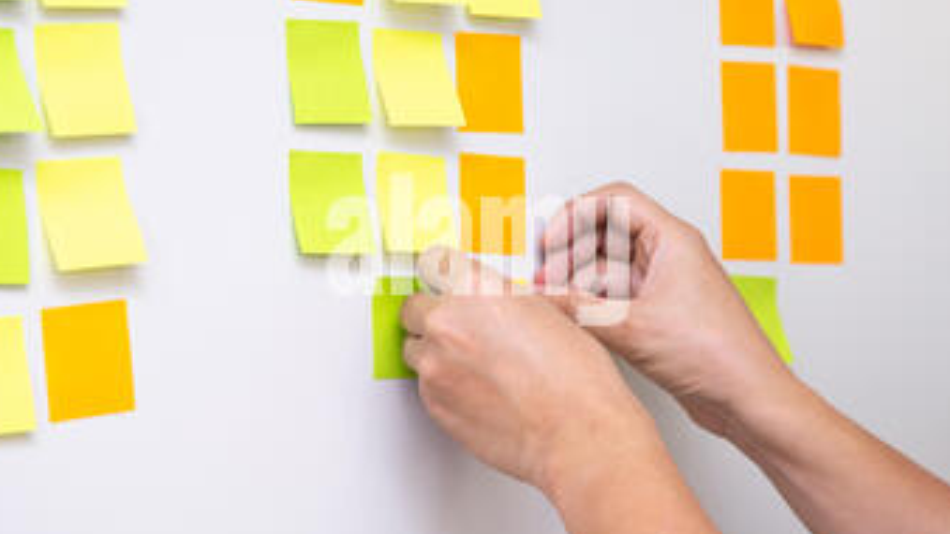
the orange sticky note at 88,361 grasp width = 7.4 cm
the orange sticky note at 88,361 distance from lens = 113.8 cm
